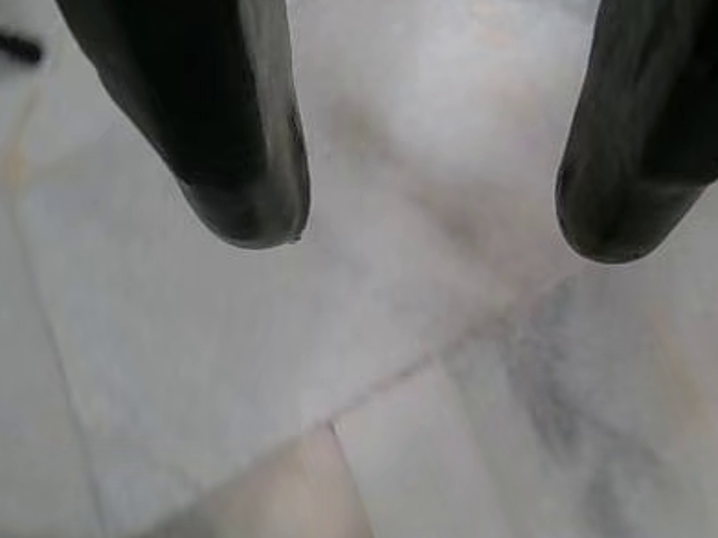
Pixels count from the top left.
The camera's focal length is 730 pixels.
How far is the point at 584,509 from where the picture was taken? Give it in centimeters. 59 centimeters
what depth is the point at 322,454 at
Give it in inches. 25 inches
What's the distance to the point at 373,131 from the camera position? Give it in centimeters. 64 centimeters
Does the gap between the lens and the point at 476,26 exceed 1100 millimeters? nope
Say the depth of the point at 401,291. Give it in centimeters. 63 centimeters
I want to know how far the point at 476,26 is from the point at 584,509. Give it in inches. 17 inches
